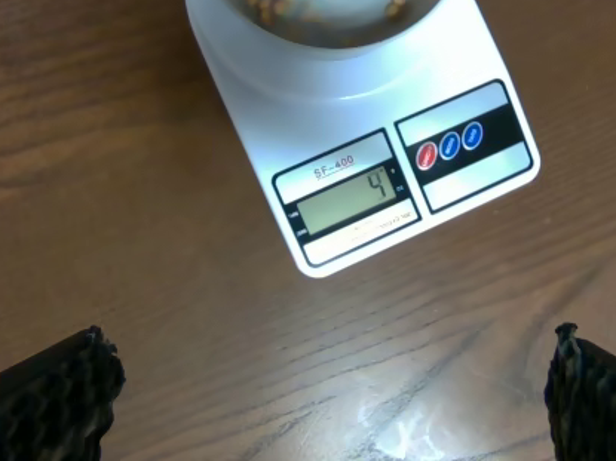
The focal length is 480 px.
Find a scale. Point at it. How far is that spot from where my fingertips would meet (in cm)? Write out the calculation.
Where the fingertips would meet: pixel (332, 365), depth ≈ 9.5 cm
Scale: pixel (385, 134), depth ≈ 26.4 cm
Forward = object depth - fingertip depth = 26.4 - 9.5 = 16.9 cm
Right of the fingertips ≈ 2.7 cm
Down from the fingertips ≈ -6.7 cm
Total distance = sqrt(forward^2 + right^2 + down^2) = sqrt(16.9^2 + 2.7^2 + (-6.7)^2) = 18.4 cm
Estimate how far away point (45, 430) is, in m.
0.081
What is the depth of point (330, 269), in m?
0.263
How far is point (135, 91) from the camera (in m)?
0.275
